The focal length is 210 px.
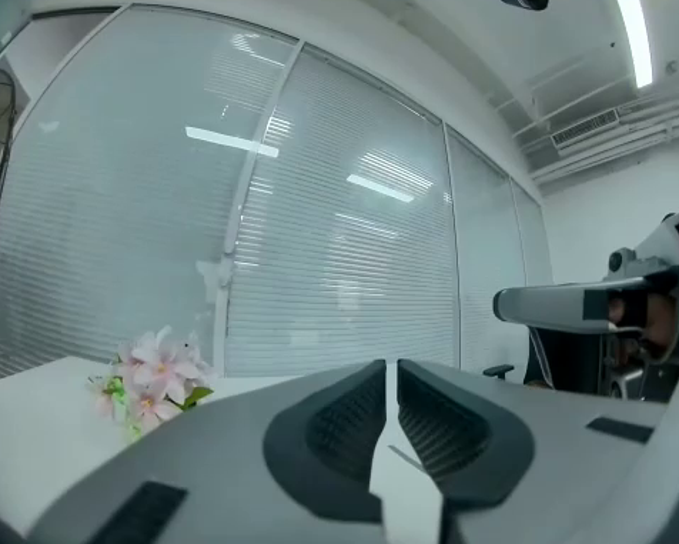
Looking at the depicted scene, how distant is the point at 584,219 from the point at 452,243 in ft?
7.760

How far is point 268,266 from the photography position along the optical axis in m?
0.721

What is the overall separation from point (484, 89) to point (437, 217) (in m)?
2.167

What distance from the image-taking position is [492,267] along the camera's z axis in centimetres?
122.9

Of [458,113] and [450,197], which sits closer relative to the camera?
[450,197]

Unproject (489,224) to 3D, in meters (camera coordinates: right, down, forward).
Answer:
(1.084, -0.337, 1.293)

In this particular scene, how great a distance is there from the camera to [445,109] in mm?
1265

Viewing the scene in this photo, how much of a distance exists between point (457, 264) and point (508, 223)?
0.923 m

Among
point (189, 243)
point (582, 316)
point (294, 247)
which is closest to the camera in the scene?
point (582, 316)

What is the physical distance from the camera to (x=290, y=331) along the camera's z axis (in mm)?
724

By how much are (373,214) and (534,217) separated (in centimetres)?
227.0

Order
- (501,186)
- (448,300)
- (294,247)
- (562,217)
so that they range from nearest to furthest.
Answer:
(294,247), (448,300), (501,186), (562,217)

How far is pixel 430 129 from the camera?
1166 mm

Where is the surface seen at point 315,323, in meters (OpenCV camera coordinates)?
(-0.084, 0.179, 0.761)

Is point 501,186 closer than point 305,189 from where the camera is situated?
No

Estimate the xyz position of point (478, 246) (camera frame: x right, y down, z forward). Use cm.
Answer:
(88.7, -15.7, 118.8)

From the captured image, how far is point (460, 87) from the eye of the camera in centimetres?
146.1

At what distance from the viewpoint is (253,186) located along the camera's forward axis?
720 millimetres

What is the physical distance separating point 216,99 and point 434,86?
1.601 meters

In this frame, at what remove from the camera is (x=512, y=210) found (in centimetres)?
152.1

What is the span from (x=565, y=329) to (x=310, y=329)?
722 mm

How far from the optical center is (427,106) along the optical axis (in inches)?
44.69

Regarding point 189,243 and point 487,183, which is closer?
point 189,243
